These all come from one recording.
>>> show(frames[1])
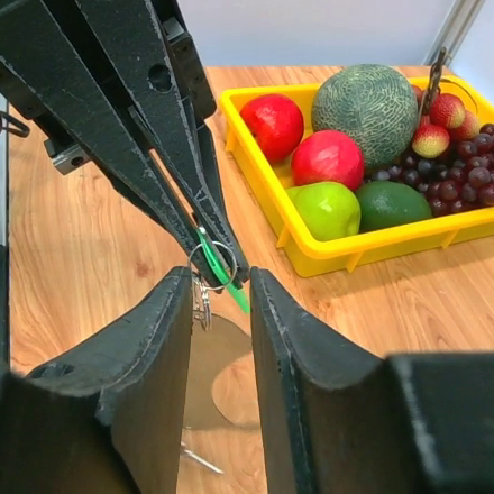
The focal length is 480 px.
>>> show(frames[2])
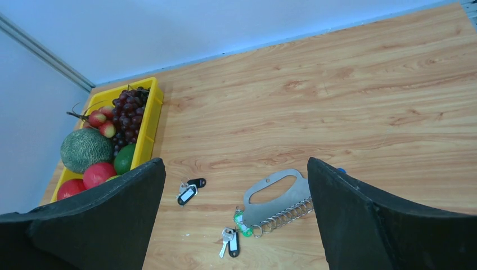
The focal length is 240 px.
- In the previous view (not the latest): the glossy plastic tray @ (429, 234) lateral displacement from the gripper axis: 0.20 metres to the right.
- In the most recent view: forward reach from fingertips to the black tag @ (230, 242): 0.05 metres.
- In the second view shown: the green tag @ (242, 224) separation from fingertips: 0.34 metres.
